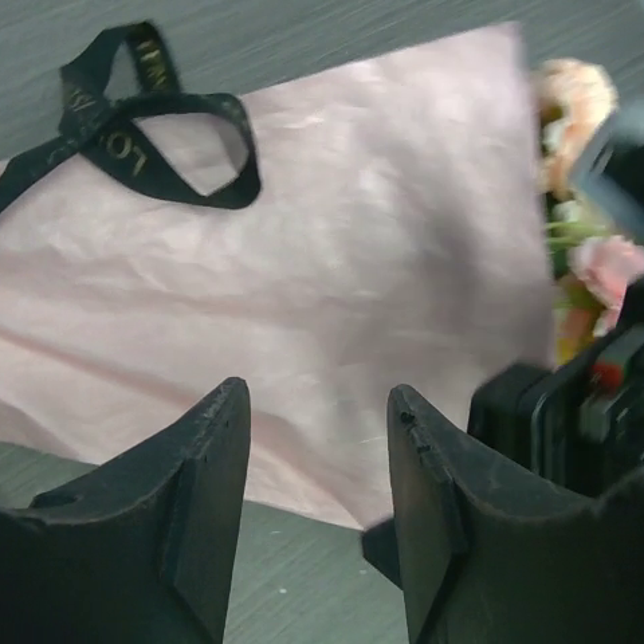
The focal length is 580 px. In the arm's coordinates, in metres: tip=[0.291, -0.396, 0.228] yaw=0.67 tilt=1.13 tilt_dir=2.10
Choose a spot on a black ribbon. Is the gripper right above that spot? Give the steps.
Black ribbon: pixel (98, 133)
Spot straight below the gripper: (222, 436)
Offset right in the image ≈ -0.071 m
Offset up in the image ≈ 0.124 m
Image right, in the arm's axes = (cos(yaw), sin(yaw)) = (cos(0.67), sin(0.67)) = (0.784, 0.621)
Image up, in the arm's axes = (-sin(yaw), cos(yaw)) = (-0.621, 0.784)
Move = offset right * image right + offset up * image up = -0.071 * (0.784, 0.621) + 0.124 * (-0.621, 0.784) = (-0.133, 0.053) m
New position = tip + move = (0.291, -0.396) + (-0.133, 0.053) = (0.158, -0.343) m
Distance to move = sqrt((-0.133)^2 + 0.053^2) = 0.143 m
Lined up (within 0.02 m)? 0.143 >= 0.02, so no
